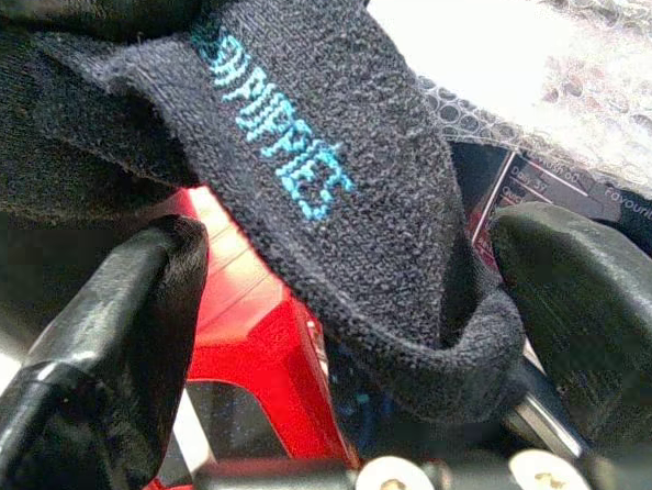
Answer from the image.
Between pixel (358,244) and pixel (513,252), the more distant from the lens is pixel (513,252).
In camera coordinates, pixel (550,148) has a depth of 14.7 cm.
Pixel (574,312) lies at roughly 7.2 cm from the camera.
Measured from the camera, pixel (390,189) is 6.0 cm away.
A string stretched from pixel (513,252) to pixel (574,312) would measure 2.1 cm.
In camera coordinates, pixel (149,308) has a depth of 6.4 cm.
From where the picture was taken, pixel (3,127) is about 6.9 cm away.
